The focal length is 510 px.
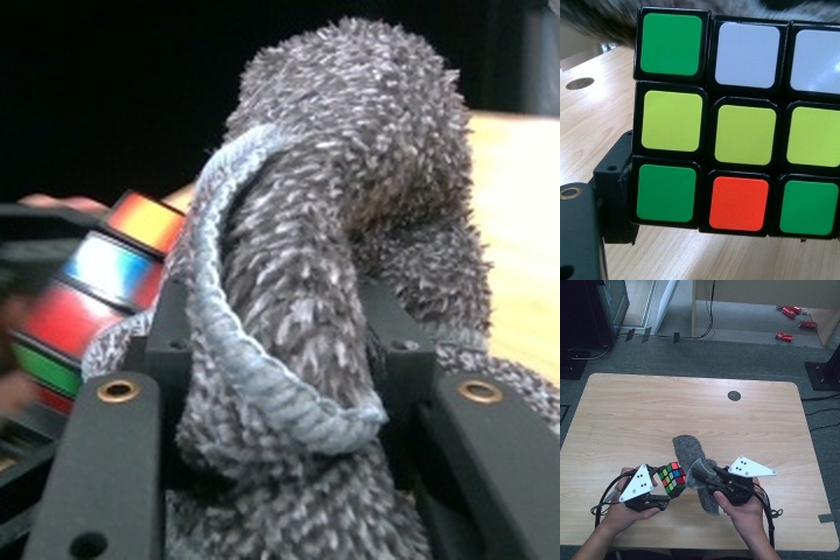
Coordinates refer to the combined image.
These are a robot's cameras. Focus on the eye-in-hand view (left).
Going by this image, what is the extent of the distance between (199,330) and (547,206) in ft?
1.243

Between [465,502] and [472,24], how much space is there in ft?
4.583

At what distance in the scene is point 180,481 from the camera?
0.243 ft

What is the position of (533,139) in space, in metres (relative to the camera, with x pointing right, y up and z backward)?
(0.225, 0.127, -0.478)

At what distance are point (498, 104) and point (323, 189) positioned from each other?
4.694 feet

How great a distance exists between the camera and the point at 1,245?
0.182m

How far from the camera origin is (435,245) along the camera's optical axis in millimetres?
119

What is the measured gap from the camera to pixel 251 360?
2.66 inches

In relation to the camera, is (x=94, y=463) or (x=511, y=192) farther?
(x=511, y=192)

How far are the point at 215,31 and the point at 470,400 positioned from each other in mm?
1078

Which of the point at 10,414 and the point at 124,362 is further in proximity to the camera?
the point at 10,414

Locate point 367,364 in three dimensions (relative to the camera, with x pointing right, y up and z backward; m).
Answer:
(0.012, -0.012, -0.075)

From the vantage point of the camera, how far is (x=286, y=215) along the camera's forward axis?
7.8 cm

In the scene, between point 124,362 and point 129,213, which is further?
point 129,213

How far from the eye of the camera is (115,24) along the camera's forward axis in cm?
83.0

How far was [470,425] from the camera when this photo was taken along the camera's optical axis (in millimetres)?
67

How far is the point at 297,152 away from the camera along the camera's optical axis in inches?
3.34
